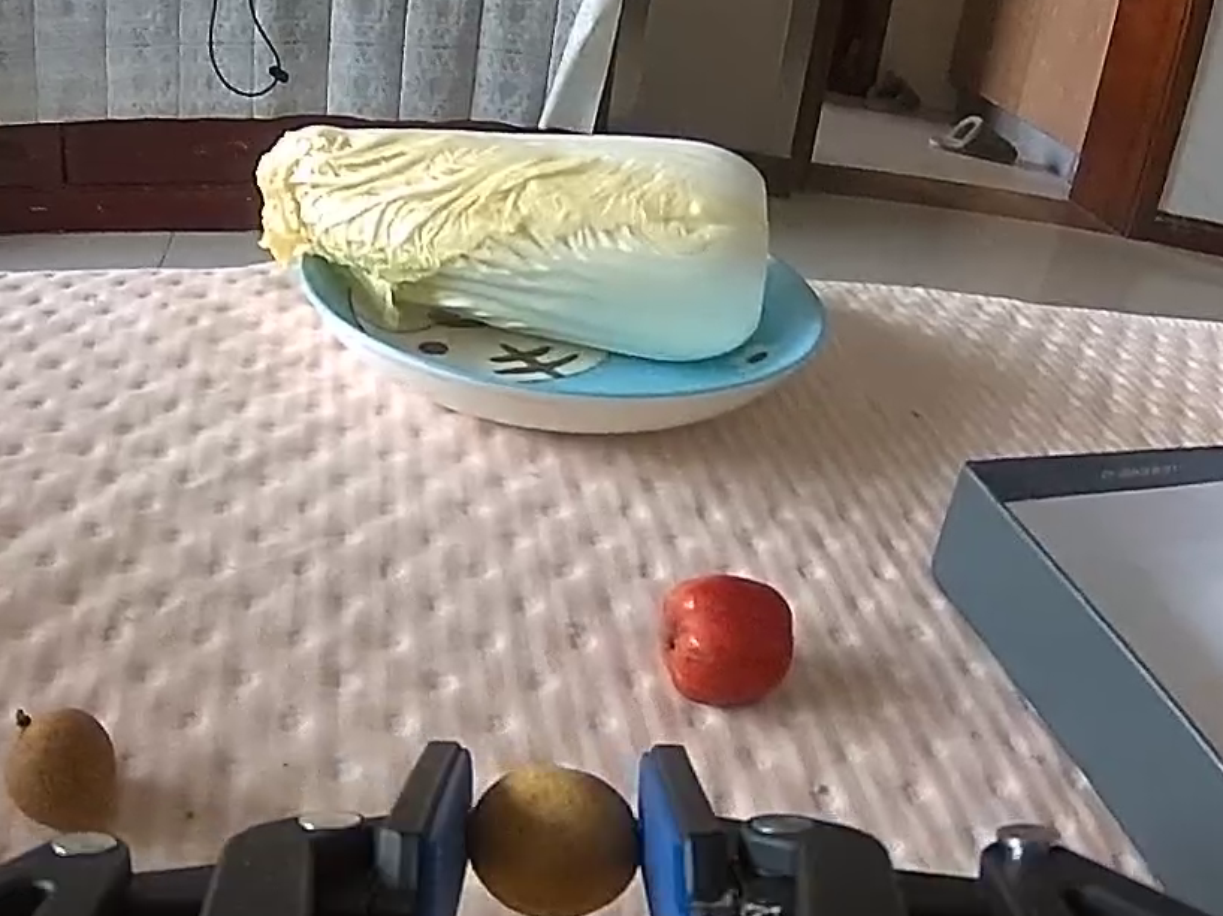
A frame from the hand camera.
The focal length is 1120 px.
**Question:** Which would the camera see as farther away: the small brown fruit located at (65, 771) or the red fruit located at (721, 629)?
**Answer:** Farther: the red fruit

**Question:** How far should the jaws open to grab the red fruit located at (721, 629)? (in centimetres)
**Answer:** Looks like 3.4 centimetres.

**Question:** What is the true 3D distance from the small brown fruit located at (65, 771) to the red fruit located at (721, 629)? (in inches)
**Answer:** 6.2 inches or so.

